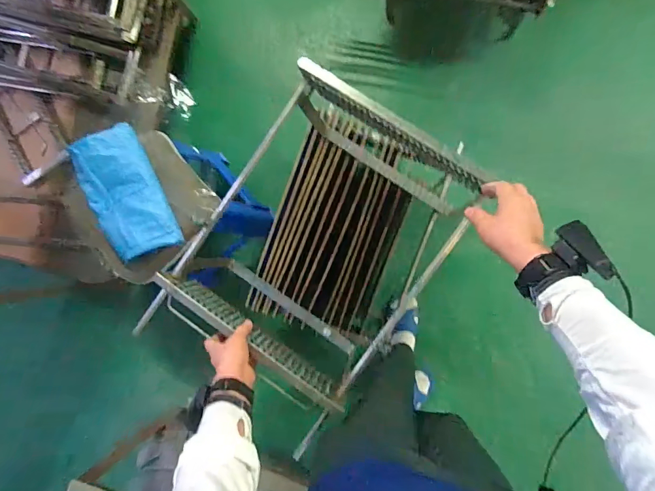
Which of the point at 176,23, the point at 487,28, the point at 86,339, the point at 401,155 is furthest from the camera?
the point at 86,339

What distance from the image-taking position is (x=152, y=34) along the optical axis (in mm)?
1326

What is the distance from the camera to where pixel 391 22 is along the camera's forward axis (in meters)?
1.362

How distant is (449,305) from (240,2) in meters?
1.287

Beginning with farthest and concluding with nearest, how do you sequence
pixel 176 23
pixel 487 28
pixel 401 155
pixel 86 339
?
pixel 86 339 → pixel 176 23 → pixel 487 28 → pixel 401 155

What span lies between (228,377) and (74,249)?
1.155 meters

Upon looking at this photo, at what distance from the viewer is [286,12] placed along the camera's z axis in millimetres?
1426

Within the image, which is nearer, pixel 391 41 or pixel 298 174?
pixel 298 174

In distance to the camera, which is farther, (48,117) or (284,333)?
(48,117)

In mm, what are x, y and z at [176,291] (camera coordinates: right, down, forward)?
(-277, 85, 735)

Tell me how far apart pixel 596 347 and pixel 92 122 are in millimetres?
1603

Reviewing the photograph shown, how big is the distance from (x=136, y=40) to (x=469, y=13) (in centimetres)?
105.3

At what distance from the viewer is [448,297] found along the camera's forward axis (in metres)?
1.353

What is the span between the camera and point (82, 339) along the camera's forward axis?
62.11 inches

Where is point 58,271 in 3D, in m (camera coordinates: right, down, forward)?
(-0.956, 0.092, 1.422)

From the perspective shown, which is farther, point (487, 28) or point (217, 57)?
point (217, 57)

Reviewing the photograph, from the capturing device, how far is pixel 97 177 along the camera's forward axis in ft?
3.111

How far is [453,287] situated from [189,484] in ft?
3.522

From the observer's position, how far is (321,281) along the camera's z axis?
97.4 centimetres

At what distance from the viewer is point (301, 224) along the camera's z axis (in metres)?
0.978

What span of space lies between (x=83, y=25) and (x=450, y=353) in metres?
1.653

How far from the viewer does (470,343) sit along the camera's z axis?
129.9cm

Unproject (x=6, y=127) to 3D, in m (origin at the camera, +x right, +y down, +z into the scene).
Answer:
(-1.178, -0.432, 1.466)
